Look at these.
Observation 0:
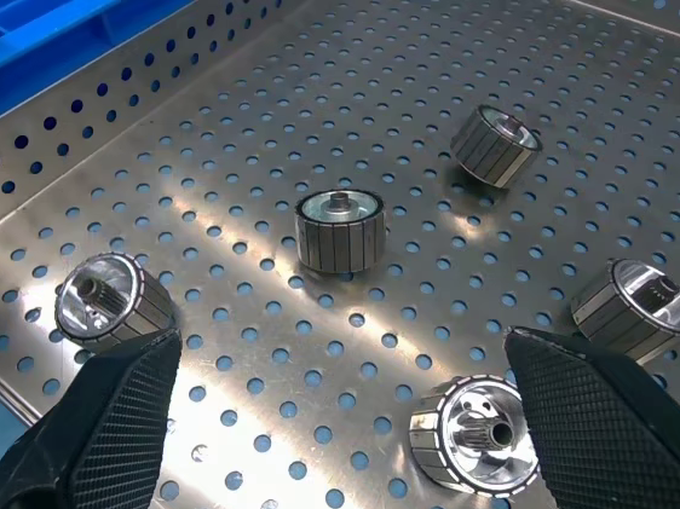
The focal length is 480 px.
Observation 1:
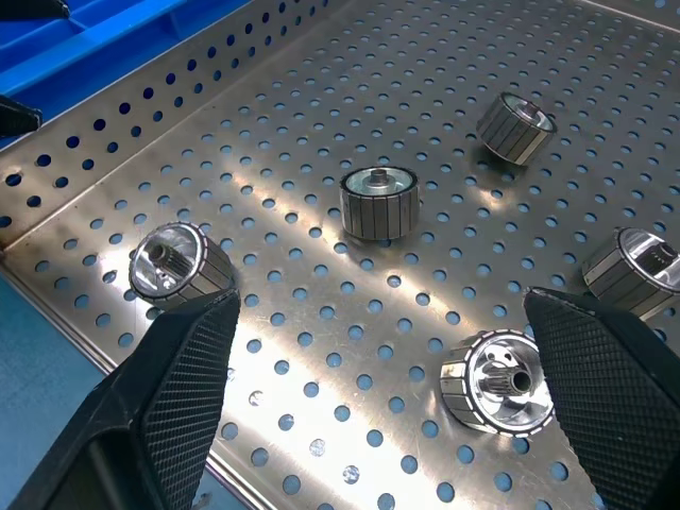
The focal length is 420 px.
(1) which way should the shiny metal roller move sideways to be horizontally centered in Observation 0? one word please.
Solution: Left.
